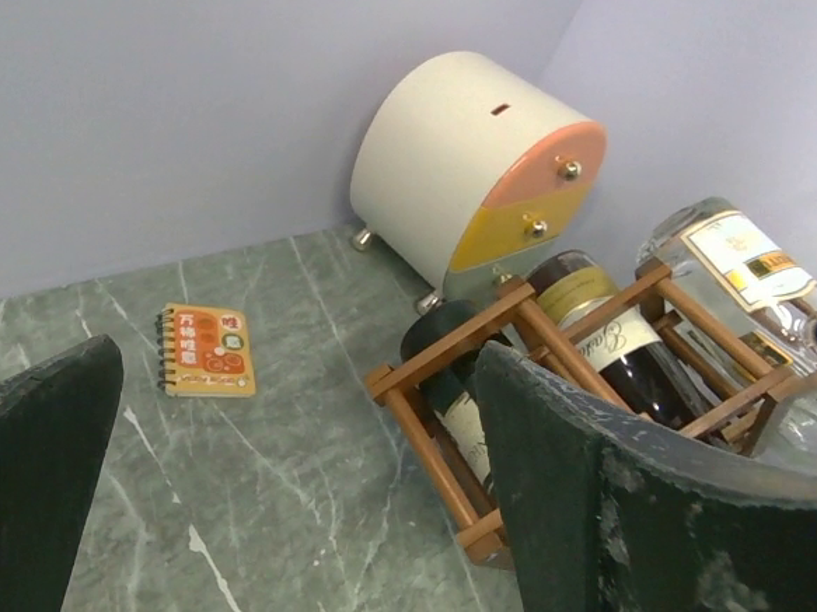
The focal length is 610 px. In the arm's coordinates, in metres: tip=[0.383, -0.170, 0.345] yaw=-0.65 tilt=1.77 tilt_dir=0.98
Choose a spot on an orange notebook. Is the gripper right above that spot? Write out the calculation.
Orange notebook: pixel (205, 349)
Where the gripper would land: below the picture
Offset right in the picture ≈ -0.021 m
Offset up in the picture ≈ 0.292 m
Picture right, in the arm's axes = (cos(yaw), sin(yaw)) = (cos(-0.65), sin(-0.65)) = (0.796, -0.605)
Picture up, in the arm's axes = (-sin(yaw), cos(yaw)) = (0.605, 0.796)
Move = offset right × picture right + offset up × picture up = -0.021 × (0.796, -0.605) + 0.292 × (0.605, 0.796) = (0.160, 0.245) m
New position = tip + move = (0.383, -0.170) + (0.160, 0.245) = (0.543, 0.075) m
Length of the move = √(0.160² + 0.245²) = 0.293 m
Lined up (within 0.02 m)? 0.293 ≥ 0.02, so no
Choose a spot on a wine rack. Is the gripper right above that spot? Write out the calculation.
Wine rack: pixel (477, 535)
Where the gripper would land: below the picture
Offset right in the picture ≈ 0.142 m
Offset up in the picture ≈ 0.063 m
Picture right, in the arm's axes = (cos(yaw), sin(yaw)) = (cos(-0.65), sin(-0.65)) = (0.796, -0.605)
Picture up, in the arm's axes = (-sin(yaw), cos(yaw)) = (0.605, 0.796)
Move = offset right × picture right + offset up × picture up = 0.142 × (0.796, -0.605) + 0.063 × (0.605, 0.796) = (0.151, -0.036) m
New position = tip + move = (0.383, -0.170) + (0.151, -0.036) = (0.534, -0.206) m
Length of the move = √(0.151² + (-0.036)²) = 0.155 m
Lined up (within 0.02 m)? 0.155 ≥ 0.02, so no
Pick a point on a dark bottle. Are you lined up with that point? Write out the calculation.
Dark bottle: pixel (625, 352)
Where the gripper would land: below the picture
Offset right in the picture ≈ 0.295 m
Offset up in the picture ≈ 0.228 m
Picture right, in the arm's axes = (cos(yaw), sin(yaw)) = (cos(-0.65), sin(-0.65)) = (0.796, -0.605)
Picture up, in the arm's axes = (-sin(yaw), cos(yaw)) = (0.605, 0.796)
Move = offset right × picture right + offset up × picture up = 0.295 × (0.796, -0.605) + 0.228 × (0.605, 0.796) = (0.373, 0.003) m
New position = tip + move = (0.383, -0.170) + (0.373, 0.003) = (0.756, -0.167) m
Length of the move = √(0.373² + 0.003²) = 0.373 m
Lined up (within 0.02 m)? 0.373 ≥ 0.02, so no
